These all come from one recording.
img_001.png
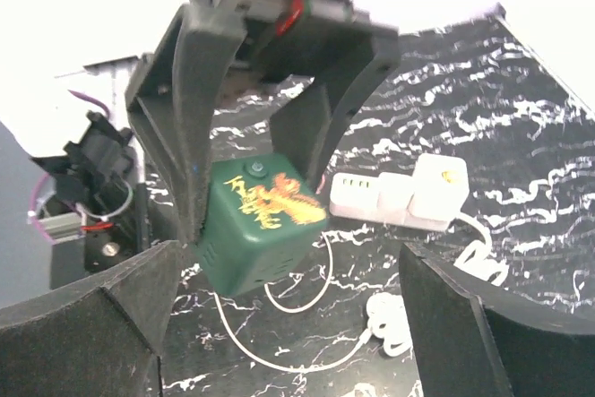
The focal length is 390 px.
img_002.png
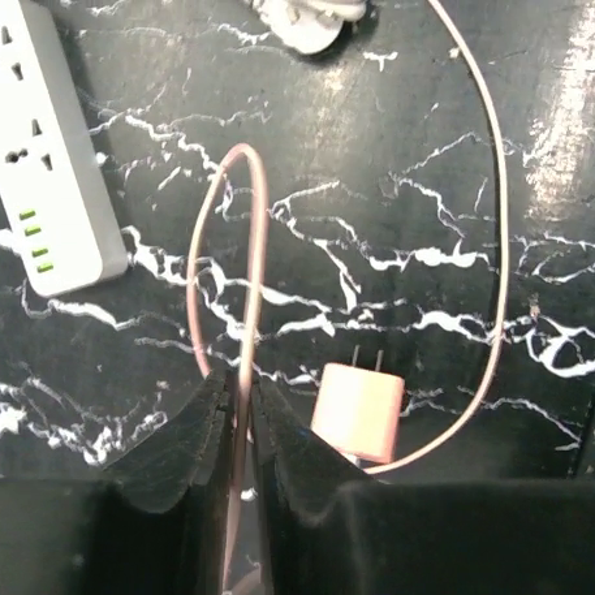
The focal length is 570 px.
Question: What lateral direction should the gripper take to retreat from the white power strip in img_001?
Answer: left

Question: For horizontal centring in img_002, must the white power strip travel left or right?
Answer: right

